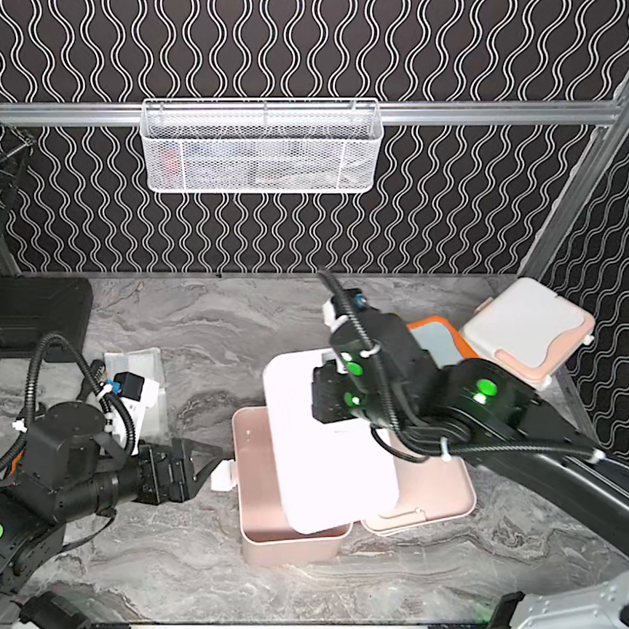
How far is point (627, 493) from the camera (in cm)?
42.1
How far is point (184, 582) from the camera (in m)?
0.83
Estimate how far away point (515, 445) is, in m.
0.43
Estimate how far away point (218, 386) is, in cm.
104.6
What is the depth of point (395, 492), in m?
0.70
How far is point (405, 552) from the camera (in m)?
0.85
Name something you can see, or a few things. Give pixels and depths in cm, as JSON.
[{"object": "black plastic tool case", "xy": [52, 316], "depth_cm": 109.3}]
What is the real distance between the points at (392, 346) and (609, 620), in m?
0.33
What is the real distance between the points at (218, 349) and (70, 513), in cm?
59.7
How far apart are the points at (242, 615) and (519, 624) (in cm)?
36.9
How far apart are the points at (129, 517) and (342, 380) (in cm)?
48.2
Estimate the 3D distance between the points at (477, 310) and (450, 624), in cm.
51.9
